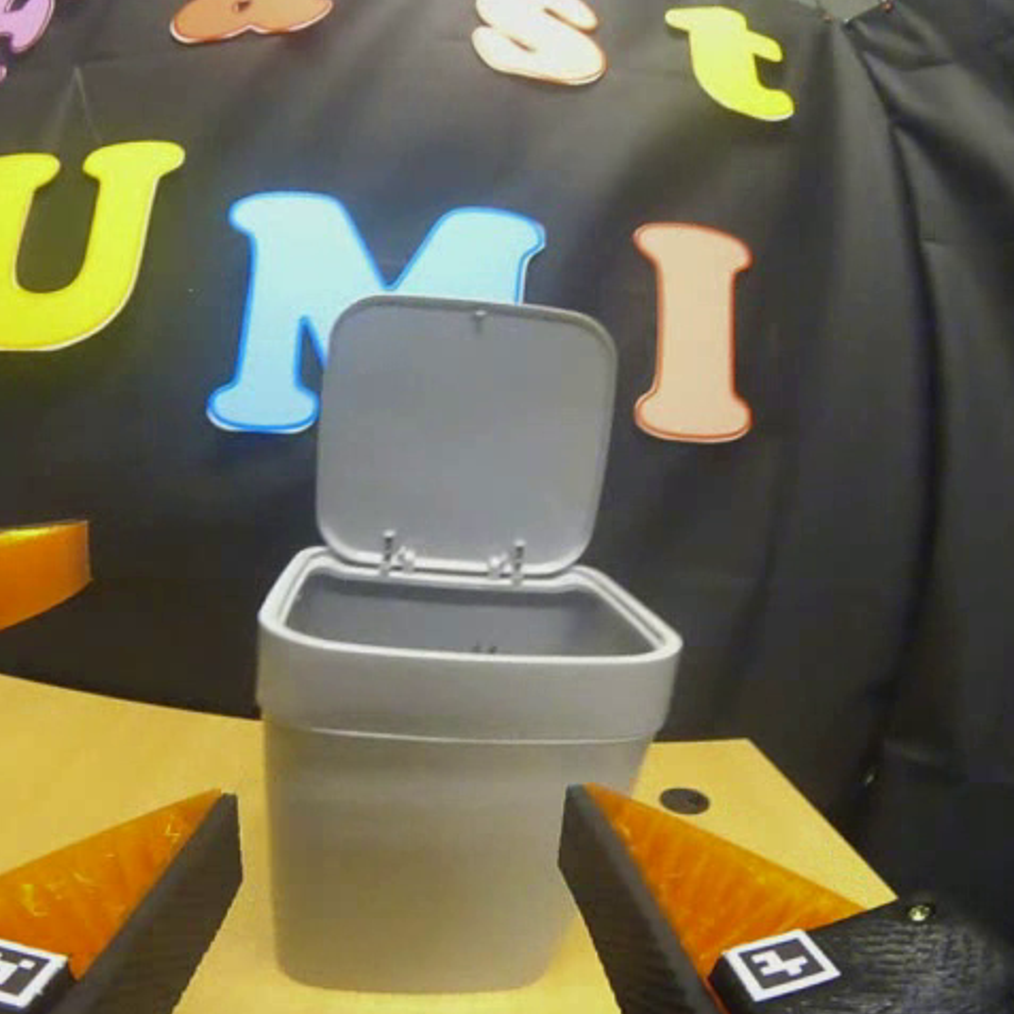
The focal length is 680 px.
Does the lid at <468, 383> surpass 0.32 m in width?

Nope.

distance camera the open-lidded bin at <468, 666>
(in m) No need to be exact. Answer in a sentence.

The open-lidded bin at <468, 666> sits 0.25 m from the camera.

Estimate depth: the lid at <468, 383>. (in m) No need to be exact. Answer in a sentence.

The camera is separated from the lid at <468, 383> by 0.43 m.

